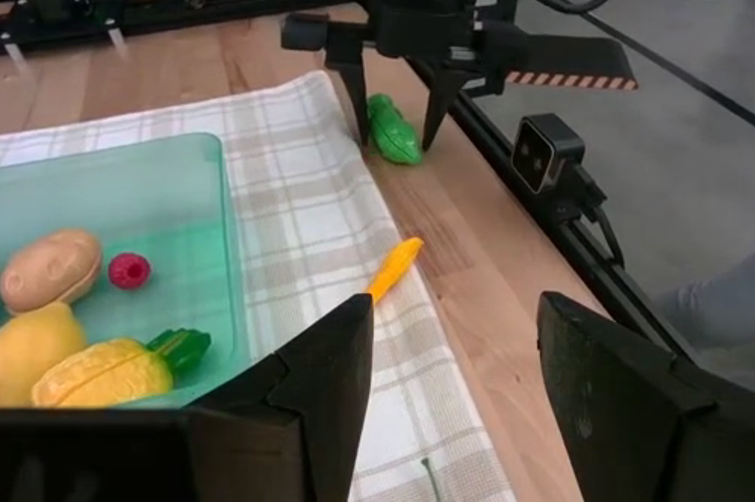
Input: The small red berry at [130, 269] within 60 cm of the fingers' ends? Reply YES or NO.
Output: YES.
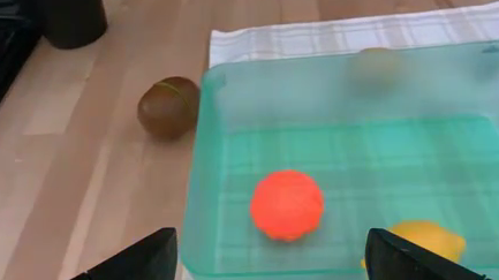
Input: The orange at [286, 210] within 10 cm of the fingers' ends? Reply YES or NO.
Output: NO.
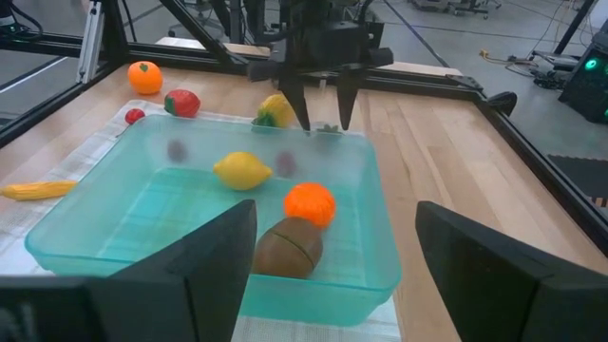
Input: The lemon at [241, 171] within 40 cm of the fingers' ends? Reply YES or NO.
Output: YES.
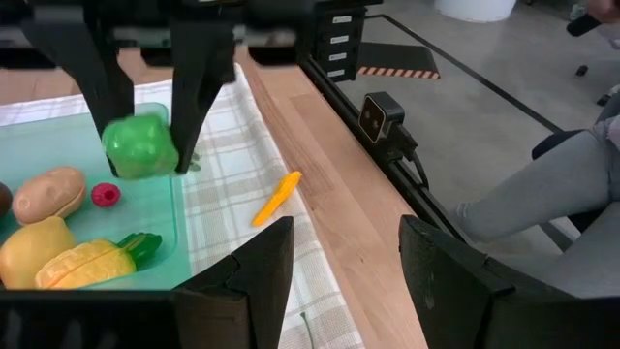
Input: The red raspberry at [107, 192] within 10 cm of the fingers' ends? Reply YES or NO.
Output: NO.
